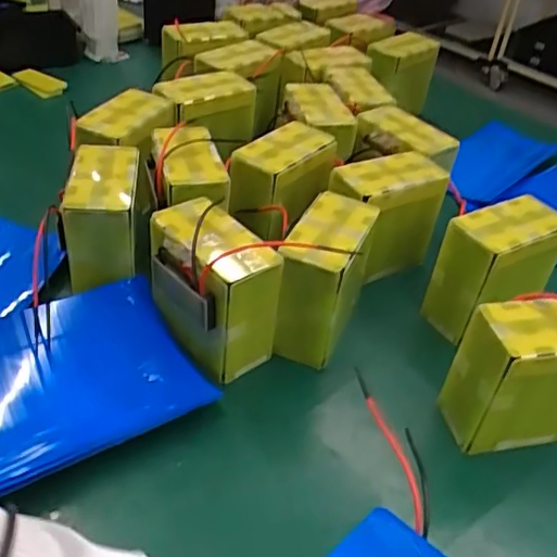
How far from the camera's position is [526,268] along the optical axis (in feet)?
2.378

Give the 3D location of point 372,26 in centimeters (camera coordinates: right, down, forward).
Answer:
(19.4, -51.9, 128.4)

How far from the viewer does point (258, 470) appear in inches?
24.79

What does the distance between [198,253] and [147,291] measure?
0.427 ft

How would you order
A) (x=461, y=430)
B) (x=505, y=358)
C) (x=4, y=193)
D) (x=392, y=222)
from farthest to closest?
1. (x=4, y=193)
2. (x=392, y=222)
3. (x=461, y=430)
4. (x=505, y=358)

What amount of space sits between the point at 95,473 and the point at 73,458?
0.088 ft

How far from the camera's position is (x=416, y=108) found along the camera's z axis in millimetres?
1303

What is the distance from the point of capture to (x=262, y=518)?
0.625 metres

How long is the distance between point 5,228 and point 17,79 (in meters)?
0.445

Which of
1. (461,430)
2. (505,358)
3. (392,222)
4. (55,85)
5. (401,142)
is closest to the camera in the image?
(505,358)

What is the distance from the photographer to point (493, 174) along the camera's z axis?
1033 mm

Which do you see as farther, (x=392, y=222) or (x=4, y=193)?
(x=4, y=193)

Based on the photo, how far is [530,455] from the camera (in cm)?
64.2

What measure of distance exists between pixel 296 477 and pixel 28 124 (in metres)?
0.816

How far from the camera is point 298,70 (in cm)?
106.2

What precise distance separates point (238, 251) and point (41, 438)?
246 mm

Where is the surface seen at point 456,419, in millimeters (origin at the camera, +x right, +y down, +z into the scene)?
(186, 147, 646)

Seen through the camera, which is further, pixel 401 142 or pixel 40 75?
pixel 40 75

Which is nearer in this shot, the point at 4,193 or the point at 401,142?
the point at 401,142

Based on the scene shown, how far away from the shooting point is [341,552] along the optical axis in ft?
1.246

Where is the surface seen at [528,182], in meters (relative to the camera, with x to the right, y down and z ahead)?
(0.420, -0.160, 1.048)

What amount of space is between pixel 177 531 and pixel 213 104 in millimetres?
599

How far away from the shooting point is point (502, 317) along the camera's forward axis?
1.921 ft
